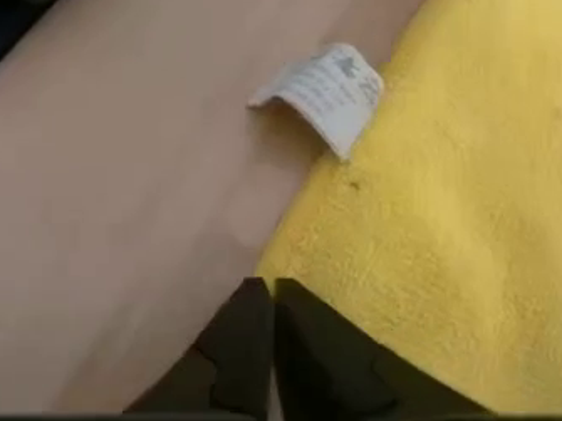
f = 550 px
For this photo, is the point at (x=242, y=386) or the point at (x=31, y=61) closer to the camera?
point at (x=242, y=386)

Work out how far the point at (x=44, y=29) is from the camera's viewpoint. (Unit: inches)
4.0

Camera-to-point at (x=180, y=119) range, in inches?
4.1

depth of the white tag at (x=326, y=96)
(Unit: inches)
4.3

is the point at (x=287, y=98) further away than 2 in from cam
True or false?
true

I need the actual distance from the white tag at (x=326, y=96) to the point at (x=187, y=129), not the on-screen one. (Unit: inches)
1.1

